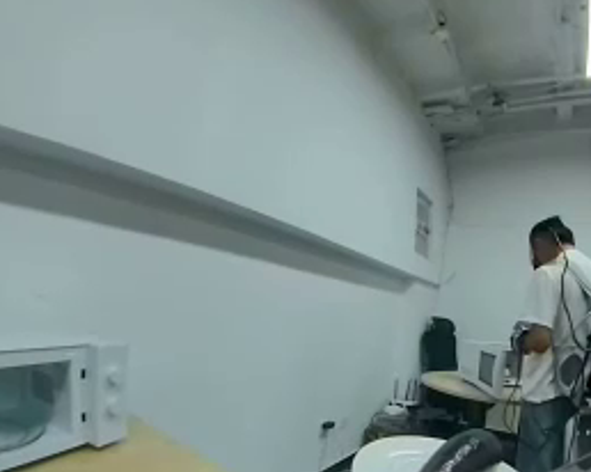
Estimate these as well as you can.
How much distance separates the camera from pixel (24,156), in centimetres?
88.3 centimetres from the camera.
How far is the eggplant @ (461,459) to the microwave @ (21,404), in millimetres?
Looks like 1031 millimetres.
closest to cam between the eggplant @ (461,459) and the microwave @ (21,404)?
That would be the eggplant.
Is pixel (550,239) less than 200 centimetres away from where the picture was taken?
yes
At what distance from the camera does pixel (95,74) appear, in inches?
Maybe 36.2 inches.
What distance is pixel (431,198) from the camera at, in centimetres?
Close to 326.2 centimetres.
